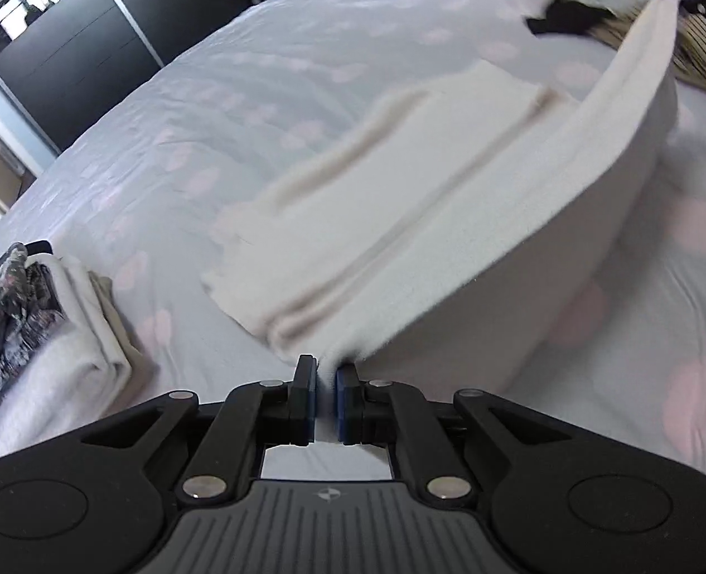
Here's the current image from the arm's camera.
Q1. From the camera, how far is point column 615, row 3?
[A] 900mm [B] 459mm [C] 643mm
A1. B

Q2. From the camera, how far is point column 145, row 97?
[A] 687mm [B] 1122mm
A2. B

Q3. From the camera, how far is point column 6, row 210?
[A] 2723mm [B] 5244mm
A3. A

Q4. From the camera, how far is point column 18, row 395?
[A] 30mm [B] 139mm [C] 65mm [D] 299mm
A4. D

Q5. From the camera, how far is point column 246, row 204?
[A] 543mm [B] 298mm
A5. A

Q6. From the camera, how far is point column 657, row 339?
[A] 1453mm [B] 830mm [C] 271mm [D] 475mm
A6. C

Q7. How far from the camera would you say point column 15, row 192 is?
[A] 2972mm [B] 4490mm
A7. A

